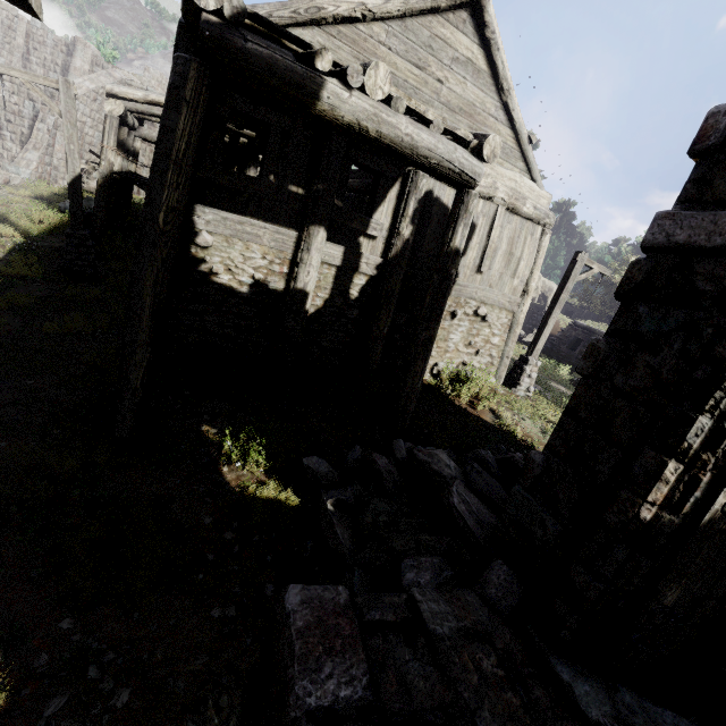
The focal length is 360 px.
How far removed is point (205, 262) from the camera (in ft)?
22.4

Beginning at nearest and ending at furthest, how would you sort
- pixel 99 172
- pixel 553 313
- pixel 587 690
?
pixel 587 690
pixel 553 313
pixel 99 172

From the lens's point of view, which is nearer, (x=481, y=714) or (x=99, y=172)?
(x=481, y=714)

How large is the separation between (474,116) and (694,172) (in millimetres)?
6456

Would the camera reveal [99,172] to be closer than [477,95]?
No

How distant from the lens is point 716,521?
8.87ft

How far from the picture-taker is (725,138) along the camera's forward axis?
295 centimetres

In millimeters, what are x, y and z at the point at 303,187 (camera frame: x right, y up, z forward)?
(-1164, 3425, 7094)

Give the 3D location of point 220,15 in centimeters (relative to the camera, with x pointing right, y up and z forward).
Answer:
(-171, 419, 437)

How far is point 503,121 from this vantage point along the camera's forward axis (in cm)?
852

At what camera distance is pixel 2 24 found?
24.6m

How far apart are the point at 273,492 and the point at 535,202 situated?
9.81m

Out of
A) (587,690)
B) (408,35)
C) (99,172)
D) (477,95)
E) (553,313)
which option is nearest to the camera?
(587,690)

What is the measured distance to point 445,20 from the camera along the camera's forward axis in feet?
23.2

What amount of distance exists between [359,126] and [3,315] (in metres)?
7.74

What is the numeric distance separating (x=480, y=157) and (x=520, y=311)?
5779 millimetres

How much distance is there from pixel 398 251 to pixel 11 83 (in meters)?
25.2

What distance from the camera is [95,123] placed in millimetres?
22312

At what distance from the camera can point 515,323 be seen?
1102cm

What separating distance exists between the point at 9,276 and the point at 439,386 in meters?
11.3

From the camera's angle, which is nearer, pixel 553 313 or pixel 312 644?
pixel 312 644

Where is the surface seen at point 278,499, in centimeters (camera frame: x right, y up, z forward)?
(-115, -185, 492)

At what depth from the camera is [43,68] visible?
26.3m
